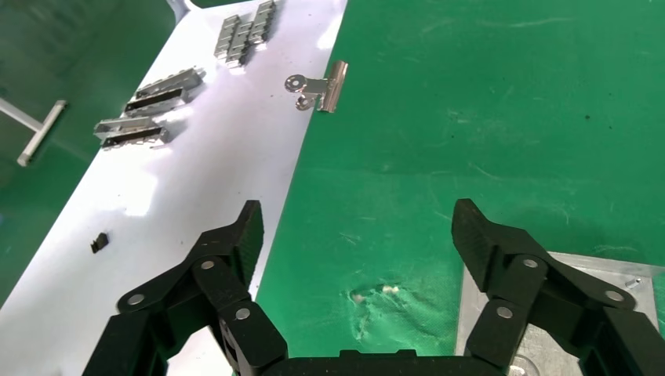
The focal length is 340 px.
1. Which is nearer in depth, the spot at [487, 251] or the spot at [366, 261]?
The spot at [487, 251]
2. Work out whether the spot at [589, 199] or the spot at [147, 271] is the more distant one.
The spot at [147, 271]
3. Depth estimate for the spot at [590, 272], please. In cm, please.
20.9 cm
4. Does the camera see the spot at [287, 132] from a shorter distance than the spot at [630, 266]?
Nope
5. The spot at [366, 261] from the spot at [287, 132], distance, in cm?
28.9 cm
